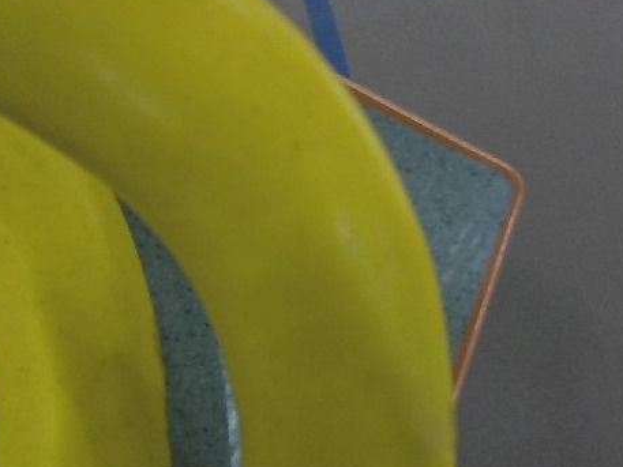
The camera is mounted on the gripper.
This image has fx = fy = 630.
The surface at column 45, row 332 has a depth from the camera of 14 cm.
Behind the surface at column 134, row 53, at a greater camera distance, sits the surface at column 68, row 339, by 4 cm.
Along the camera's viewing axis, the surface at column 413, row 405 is 11 cm out.
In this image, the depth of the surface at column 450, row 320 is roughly 17 cm.
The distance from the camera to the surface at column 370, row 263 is 11 cm.
